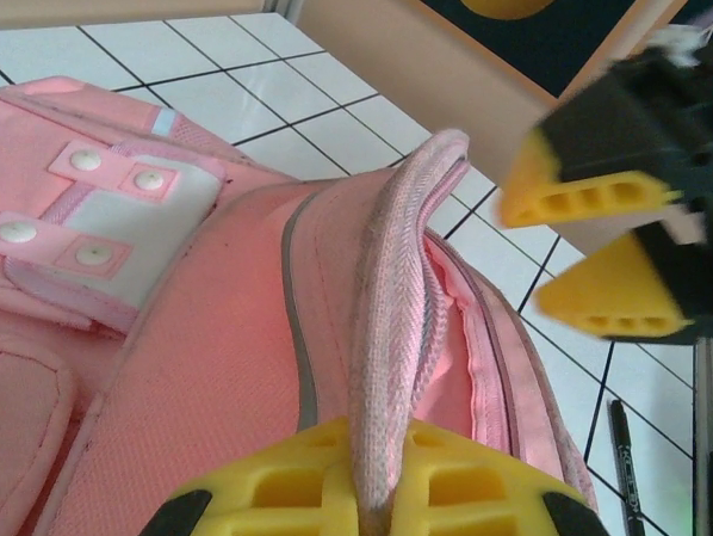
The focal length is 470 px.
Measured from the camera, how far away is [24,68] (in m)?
0.387

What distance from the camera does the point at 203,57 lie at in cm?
51.1

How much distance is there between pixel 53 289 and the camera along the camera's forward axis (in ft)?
0.707

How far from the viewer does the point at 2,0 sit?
41.8 centimetres

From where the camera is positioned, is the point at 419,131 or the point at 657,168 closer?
the point at 657,168

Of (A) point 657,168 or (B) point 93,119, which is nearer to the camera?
(A) point 657,168

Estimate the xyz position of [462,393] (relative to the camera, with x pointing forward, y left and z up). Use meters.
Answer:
(0.207, -0.046, -0.055)

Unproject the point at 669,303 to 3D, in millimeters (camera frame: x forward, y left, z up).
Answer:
(207, -139, -16)

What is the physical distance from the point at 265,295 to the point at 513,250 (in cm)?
38.3

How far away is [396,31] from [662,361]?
0.527m

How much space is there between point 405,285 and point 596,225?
23.79 inches

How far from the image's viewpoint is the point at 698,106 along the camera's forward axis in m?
0.160

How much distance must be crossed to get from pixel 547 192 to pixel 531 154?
2.2 centimetres

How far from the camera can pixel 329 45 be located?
70.5 centimetres

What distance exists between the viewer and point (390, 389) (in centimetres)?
7.1

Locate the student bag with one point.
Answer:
[204, 375]

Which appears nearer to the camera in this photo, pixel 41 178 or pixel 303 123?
pixel 41 178

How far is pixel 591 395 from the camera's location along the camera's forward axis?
42.1cm
